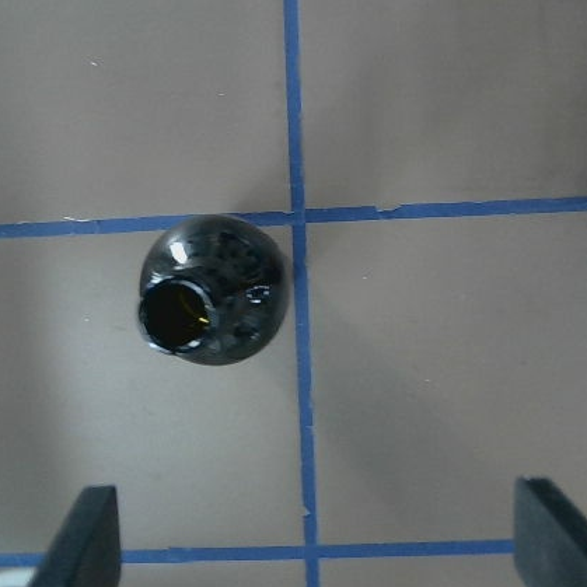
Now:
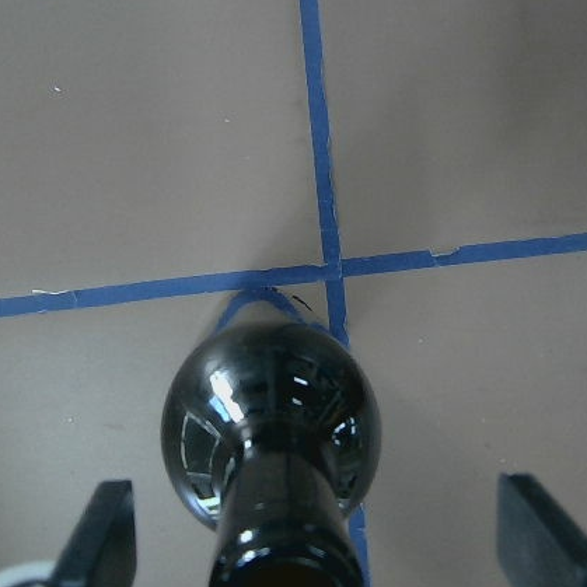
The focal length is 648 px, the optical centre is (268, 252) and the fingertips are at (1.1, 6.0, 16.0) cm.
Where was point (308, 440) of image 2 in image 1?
[229, 284]
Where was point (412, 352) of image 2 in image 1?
[357, 286]
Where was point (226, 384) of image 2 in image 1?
[181, 248]
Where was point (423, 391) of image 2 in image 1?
[365, 318]
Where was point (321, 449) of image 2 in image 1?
[236, 291]
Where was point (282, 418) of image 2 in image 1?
[214, 267]
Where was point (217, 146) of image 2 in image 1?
[213, 114]
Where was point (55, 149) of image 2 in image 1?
[89, 109]
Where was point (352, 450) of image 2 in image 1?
[262, 305]
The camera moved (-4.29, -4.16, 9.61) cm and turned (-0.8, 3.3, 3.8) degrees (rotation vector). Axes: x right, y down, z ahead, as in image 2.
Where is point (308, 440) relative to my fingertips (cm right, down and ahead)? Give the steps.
In image 1: (229, 284)
Lens distortion: small
With the camera's turn undone = (229, 284) rotated by (0.8, -3.3, -3.8) degrees = (193, 279)
Shift in y = 279 − 440 = -161 px
Pixels from centre = 279 − 252 = 27 px
Depth = (focal length × move down − pixels from centre × move ahead) / shift = (648 × (-4.16) − 27 × 9.61) / (-161) = (-2695.68 − 259.47) / (-161) = -2955.15 / (-161) = 18.4 cm
Right of the camera = (x − centre x) × depth / focal length = (308 − 268) × 18.4 / 648 = 1.1 cm
Down from the camera = (y − centre y) × depth / focal length = (440 − 252) × 18.4 / 648 = 5.3 cm
From the fingertips = (right, down, depth) − fingertips = (1.1, 5.3, 18.4) − (1.1, 6.0, 16.0) = (0.0, -0.7, 2.4) cm
Between the fingers? no
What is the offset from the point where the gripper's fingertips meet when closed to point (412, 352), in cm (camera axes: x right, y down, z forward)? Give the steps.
In image 1: (357, 286)
Lens distortion: small
With the camera's turn undone = (357, 286) rotated by (0.8, -3.3, -3.8) degrees = (321, 272)
Shift in x = 321 − 412 = -91 px
Pixels from centre = 321 − 268 = 53 px
Depth = (focal length × move right − pixels from centre × move ahead) / shift = (648 × (-4.29) − 53 × 9.61) / (-91) = (-2779.92 − 509.33) / (-91) = -3289.25 / (-91) = 36.1 cm
Right of the camera = (x − centre x) × depth / focal length = (412 − 268) × 36.1 / 648 = 8.0 cm
Down from the camera = (y − centre y) × depth / focal length = (352 − 252) × 36.1 / 648 = 5.6 cm
From the fingertips = (right, down, depth) − fingertips = (8.0, 5.6, 36.1) − (1.1, 6.0, 16.0) = (6.9, -0.4, 20.1) cm
Between the fingers? no
